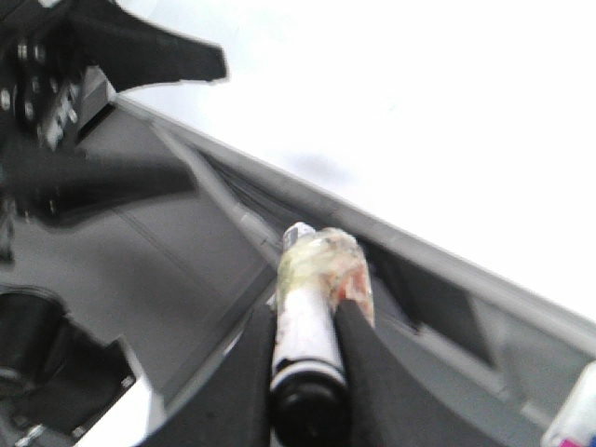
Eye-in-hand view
Prompt: Which lies at the greater depth: pixel (60, 37) or the white marker at (305, 327)?
Response: pixel (60, 37)

Prompt: Compute the depth difference, pixel (529, 216) minus pixel (216, 411).
Response: about 0.205 metres

Prompt: Could you work out the distance between pixel (205, 322) and the white marker at (305, 327)?
Response: about 1.368 metres

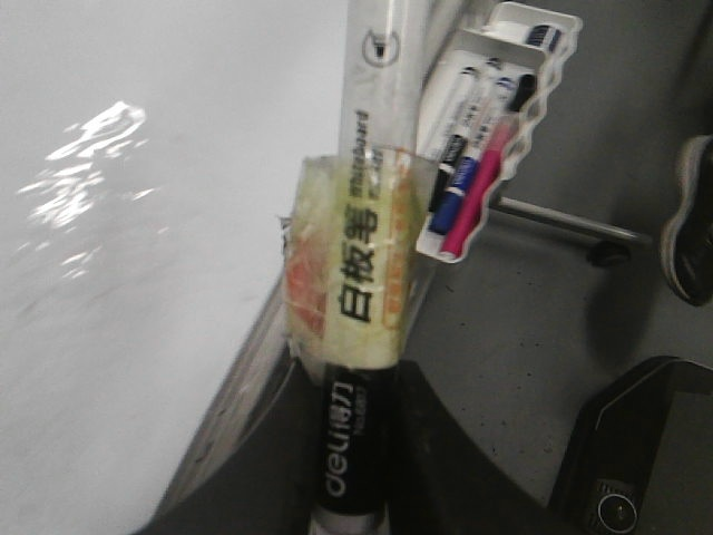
Prompt: Which lies at the greater depth: the marker at (357, 336) or pixel (215, 449)?
Response: pixel (215, 449)

Prompt: Compute the depth difference, pixel (598, 132) minus pixel (272, 220).
Response: about 0.993 metres

Prompt: Could you work out the distance between the marker at (357, 336) and pixel (272, 220)?
Response: about 0.152 metres

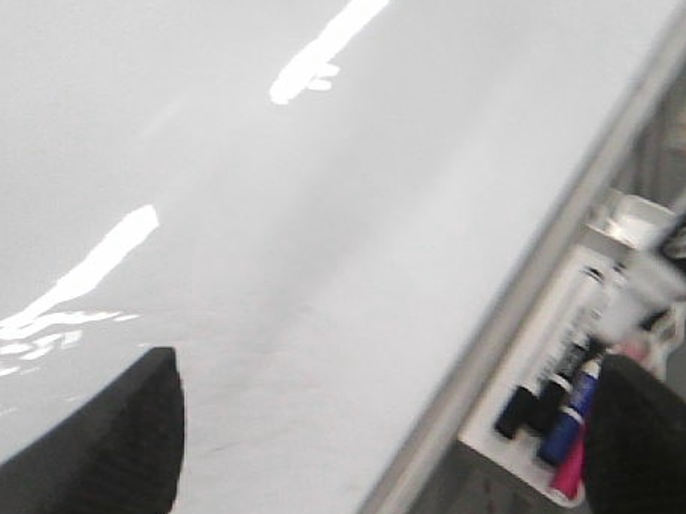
Prompt: Which lies at the greater depth: pixel (138, 339) or pixel (534, 24)?
Response: pixel (534, 24)

Prompt: Compute the depth difference, pixel (242, 461) minus pixel (88, 457).
Response: about 0.201 metres

Prompt: Could you work out the distance between the whiteboard at (204, 162) and pixel (83, 244)?
Response: about 0.053 metres

